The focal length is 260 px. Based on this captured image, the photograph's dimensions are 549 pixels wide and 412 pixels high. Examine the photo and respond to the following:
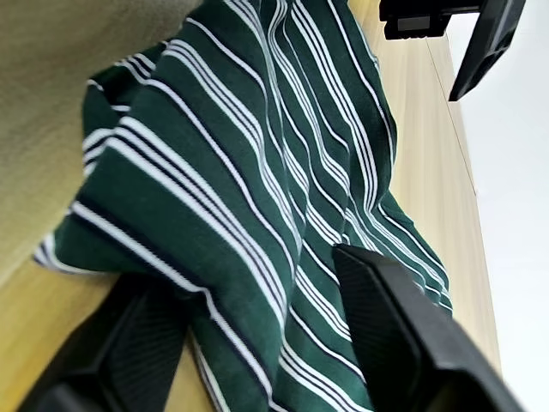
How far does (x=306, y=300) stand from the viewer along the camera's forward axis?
0.433 ft

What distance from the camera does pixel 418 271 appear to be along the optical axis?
9.82 inches

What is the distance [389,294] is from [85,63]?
119 millimetres

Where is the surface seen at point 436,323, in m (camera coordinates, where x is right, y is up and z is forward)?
(0.036, -0.023, 0.058)

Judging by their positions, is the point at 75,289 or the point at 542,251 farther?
the point at 542,251

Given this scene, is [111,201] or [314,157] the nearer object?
[111,201]

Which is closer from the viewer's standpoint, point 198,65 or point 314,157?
point 198,65

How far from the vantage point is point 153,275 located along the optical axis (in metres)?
0.068

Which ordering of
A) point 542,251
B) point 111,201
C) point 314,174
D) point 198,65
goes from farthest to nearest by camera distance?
point 542,251 → point 314,174 → point 198,65 → point 111,201

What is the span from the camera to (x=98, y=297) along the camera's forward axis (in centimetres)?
7.6

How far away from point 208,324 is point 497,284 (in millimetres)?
681

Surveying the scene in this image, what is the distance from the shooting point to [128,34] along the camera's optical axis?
0.098 meters

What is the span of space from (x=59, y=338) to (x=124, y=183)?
0.048 metres

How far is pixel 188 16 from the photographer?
10.1 cm

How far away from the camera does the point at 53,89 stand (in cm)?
8.1

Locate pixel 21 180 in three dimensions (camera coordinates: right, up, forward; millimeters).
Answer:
(-71, 12, 73)

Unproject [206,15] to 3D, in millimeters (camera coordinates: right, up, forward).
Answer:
(-24, 74, 93)

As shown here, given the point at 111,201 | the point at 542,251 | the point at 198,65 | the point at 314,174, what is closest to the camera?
the point at 111,201

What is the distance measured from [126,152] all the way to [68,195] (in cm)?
2.7

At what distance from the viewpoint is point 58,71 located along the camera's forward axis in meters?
0.083

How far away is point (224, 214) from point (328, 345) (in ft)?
0.298

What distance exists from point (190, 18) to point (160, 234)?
79mm

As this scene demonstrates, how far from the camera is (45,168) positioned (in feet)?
0.252
